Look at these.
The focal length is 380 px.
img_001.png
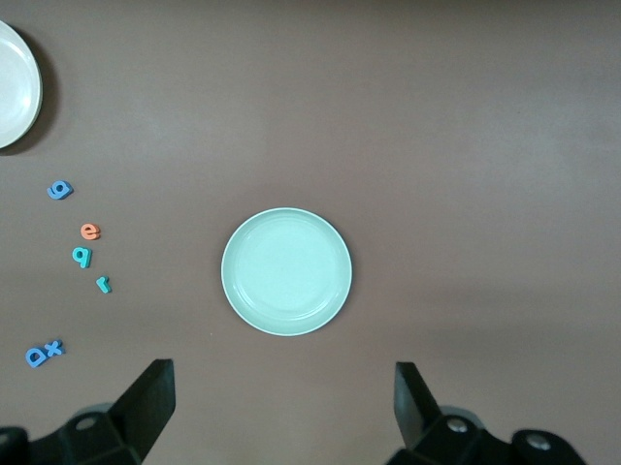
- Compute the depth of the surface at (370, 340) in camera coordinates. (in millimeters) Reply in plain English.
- The surface at (370, 340) sits 604 mm from the camera.
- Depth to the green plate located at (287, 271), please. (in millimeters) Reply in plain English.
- In camera coordinates, the green plate located at (287, 271) has a depth of 592 mm.
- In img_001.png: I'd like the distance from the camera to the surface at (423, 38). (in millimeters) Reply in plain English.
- The camera depth at the surface at (423, 38) is 549 mm.
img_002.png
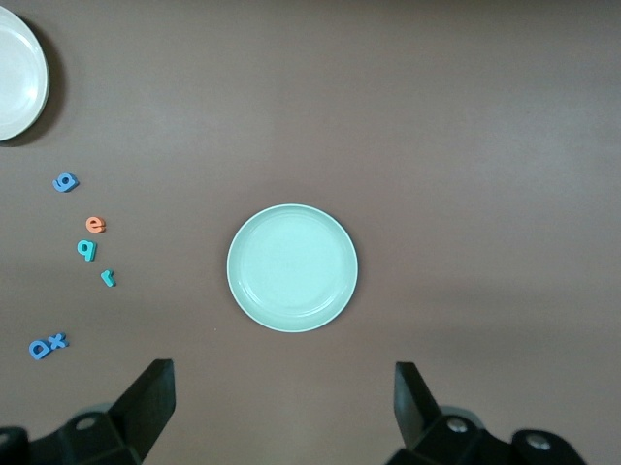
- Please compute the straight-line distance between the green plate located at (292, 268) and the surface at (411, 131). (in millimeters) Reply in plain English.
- Taking depth into account, the green plate located at (292, 268) and the surface at (411, 131) are 277 mm apart.
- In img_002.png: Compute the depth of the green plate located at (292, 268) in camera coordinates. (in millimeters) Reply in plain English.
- The range from the camera to the green plate located at (292, 268) is 591 mm.
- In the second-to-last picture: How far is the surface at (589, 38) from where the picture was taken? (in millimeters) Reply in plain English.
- The z-distance from the camera to the surface at (589, 38) is 542 mm.
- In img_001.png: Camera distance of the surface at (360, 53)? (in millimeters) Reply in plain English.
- The camera is separated from the surface at (360, 53) by 555 mm.
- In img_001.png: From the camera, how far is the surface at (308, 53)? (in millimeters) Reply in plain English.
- Relative to the camera, the surface at (308, 53) sits at a depth of 558 mm.
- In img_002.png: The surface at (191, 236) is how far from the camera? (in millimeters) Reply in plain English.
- Measured from the camera, the surface at (191, 236) is 595 mm away.
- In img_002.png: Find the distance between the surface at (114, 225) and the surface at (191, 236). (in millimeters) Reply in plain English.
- Measured in 3D, the distance from the surface at (114, 225) to the surface at (191, 236) is 126 mm.
